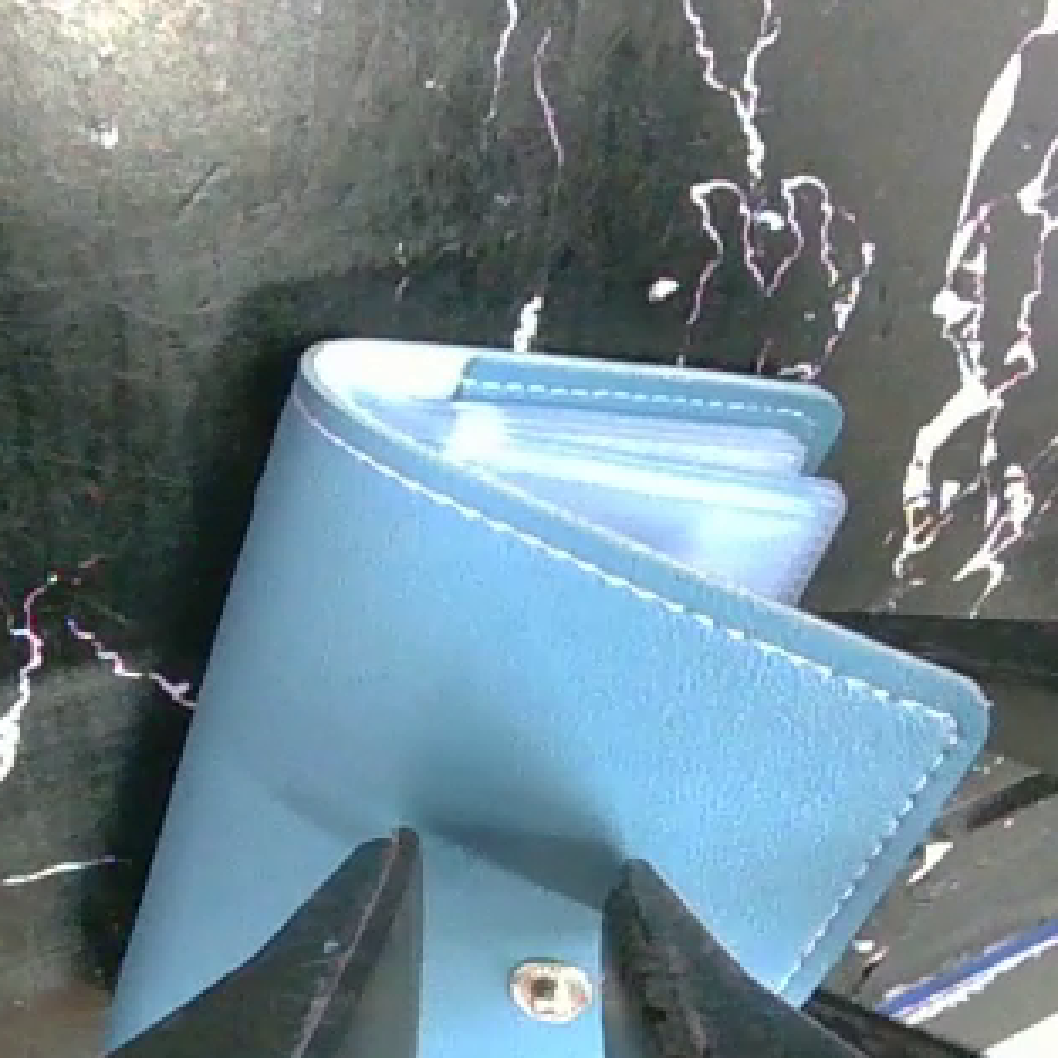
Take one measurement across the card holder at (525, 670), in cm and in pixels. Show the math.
True span: about 7.5 cm
Edge pixels: (200, 706), (876, 898)
Apparent span = sqrt((876 - 200)^2 + (898 - 706)^2) = 703 px
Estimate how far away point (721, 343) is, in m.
0.179
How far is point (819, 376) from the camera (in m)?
0.192
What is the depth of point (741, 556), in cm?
17.1
